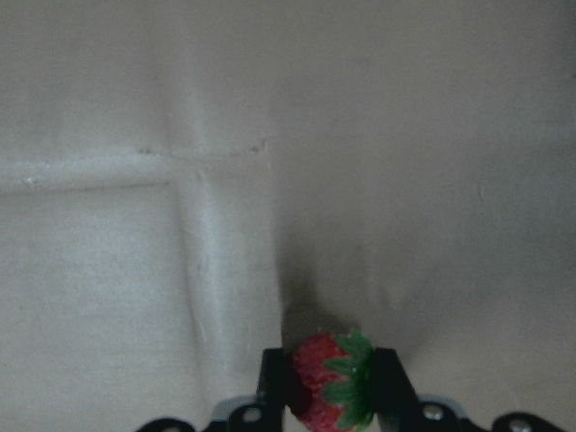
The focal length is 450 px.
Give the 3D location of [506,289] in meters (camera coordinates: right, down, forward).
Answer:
(0.077, 0.026, 0.154)

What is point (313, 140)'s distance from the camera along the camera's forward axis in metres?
0.142

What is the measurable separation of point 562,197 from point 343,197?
0.238 feet

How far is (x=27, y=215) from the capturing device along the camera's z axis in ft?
0.493

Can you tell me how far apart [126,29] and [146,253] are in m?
0.072

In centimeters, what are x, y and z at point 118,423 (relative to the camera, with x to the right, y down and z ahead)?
(-6.5, 8.0, 17.1)

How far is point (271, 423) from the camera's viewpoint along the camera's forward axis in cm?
11.0

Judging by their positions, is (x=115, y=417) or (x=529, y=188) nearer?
(x=529, y=188)

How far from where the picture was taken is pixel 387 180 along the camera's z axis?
145 mm

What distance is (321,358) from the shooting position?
0.142 m

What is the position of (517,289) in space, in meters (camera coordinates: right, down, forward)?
(0.080, 0.026, 0.154)

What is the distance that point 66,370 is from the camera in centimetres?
16.6

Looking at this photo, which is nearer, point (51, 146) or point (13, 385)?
point (51, 146)

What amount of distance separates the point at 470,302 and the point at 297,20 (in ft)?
0.362

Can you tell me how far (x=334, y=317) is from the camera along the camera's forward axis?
0.158 m

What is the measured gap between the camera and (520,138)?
0.141m

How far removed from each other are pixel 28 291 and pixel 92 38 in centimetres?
8.9

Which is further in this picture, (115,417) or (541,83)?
(115,417)

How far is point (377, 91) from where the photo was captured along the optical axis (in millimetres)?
138

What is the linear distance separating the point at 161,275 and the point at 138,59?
0.232 ft

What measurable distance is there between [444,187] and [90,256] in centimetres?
12.2
